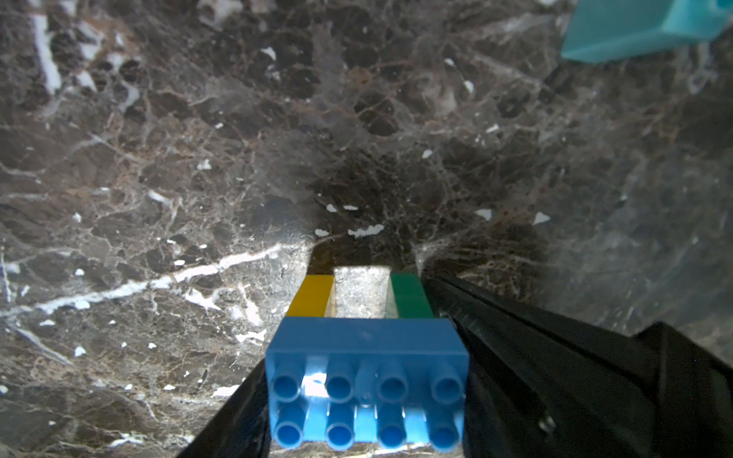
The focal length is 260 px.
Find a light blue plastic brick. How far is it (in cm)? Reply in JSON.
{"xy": [367, 380], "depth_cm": 7.9}
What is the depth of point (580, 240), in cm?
13.1
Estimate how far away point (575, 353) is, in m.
0.087
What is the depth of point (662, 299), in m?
0.144
